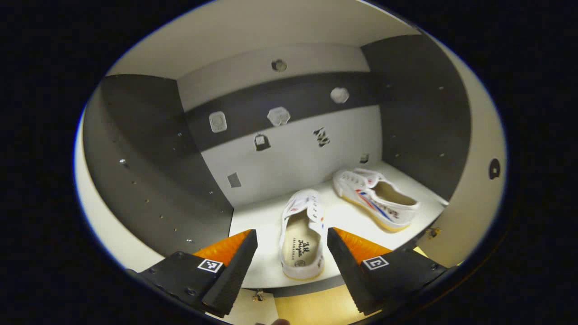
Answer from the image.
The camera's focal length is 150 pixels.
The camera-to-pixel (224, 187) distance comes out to 35.2 cm.
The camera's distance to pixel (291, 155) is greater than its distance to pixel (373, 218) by 11.4 cm.
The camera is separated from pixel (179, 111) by 23.4 cm.
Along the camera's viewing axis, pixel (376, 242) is 18.5 cm out.
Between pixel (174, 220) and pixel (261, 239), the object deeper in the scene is pixel (261, 239).
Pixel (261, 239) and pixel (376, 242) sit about 23.1 cm from each other.
